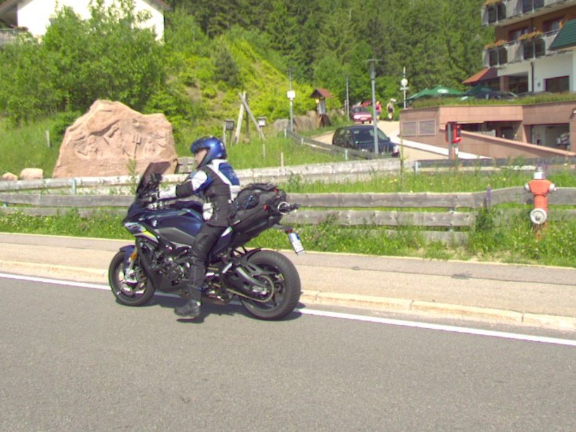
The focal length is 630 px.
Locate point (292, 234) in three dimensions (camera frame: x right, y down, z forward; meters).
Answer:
(0.03, 0.14, 5.54)

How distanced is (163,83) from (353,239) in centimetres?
2615

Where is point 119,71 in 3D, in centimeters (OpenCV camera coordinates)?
(-660, -548, 2408)

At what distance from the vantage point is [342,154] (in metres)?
21.8

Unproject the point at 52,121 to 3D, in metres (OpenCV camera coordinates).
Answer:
(-9.29, -3.59, 24.31)

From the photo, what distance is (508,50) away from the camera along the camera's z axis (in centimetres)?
4210

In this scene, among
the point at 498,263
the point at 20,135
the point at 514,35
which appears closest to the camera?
the point at 498,263

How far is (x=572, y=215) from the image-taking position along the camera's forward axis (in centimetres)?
805

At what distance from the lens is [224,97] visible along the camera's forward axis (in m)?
36.8

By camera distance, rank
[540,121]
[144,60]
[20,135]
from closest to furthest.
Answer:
[20,135] < [144,60] < [540,121]

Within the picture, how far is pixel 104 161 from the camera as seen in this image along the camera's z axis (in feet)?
60.4

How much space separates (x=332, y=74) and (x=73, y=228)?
126 feet

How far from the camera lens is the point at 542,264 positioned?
7456 millimetres

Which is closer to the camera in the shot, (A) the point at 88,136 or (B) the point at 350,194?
(B) the point at 350,194

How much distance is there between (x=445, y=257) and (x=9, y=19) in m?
45.6

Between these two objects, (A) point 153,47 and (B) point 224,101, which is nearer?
(A) point 153,47

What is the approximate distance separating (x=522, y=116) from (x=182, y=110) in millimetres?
15612

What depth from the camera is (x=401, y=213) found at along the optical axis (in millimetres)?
8608

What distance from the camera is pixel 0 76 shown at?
2914 cm

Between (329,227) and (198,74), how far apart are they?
3408cm

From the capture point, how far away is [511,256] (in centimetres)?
791

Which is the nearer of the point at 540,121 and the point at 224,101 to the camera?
the point at 540,121

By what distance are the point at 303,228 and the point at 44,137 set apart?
17960mm
